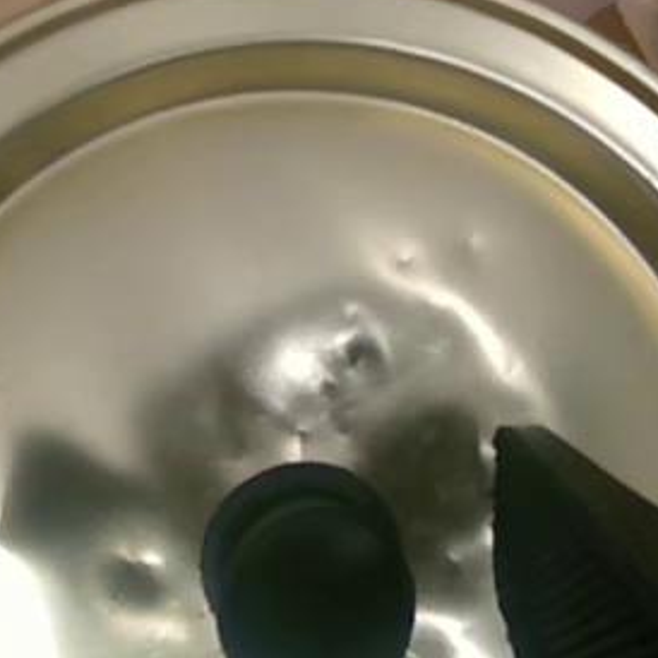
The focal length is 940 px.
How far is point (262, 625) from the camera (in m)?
0.106
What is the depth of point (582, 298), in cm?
14.4
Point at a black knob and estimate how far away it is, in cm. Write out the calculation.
Location: (308, 582)
Endpoints: (214, 616), (407, 557)
Apparent span = sqrt((407 - 214)^2 + (616 - 557)^2) = 202 px
Actual span: about 2.3 cm
Depth = focal length * actual span / apparent span = 940 * 2.3 / 202 = 10.7 cm
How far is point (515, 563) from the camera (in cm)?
11.5
